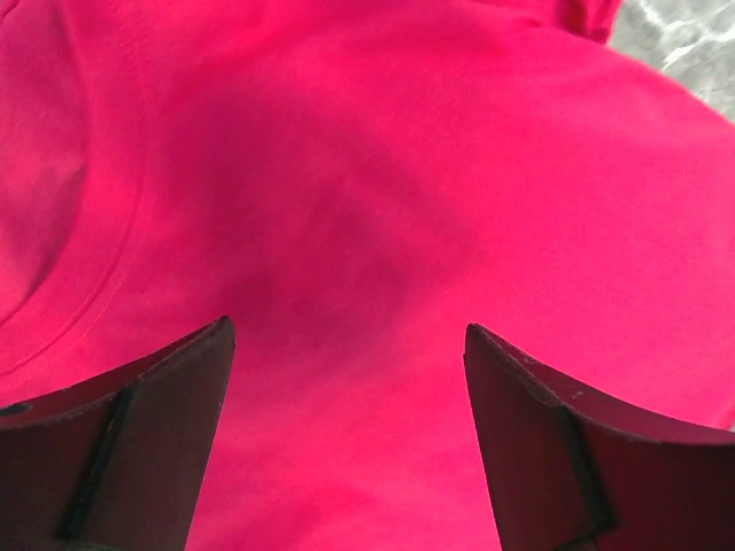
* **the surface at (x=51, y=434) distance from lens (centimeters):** 6.4
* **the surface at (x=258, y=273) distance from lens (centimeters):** 20.6
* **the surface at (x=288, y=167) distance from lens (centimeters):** 19.2
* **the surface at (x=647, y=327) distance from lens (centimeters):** 32.8
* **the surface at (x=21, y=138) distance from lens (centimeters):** 16.3
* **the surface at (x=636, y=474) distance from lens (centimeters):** 5.5
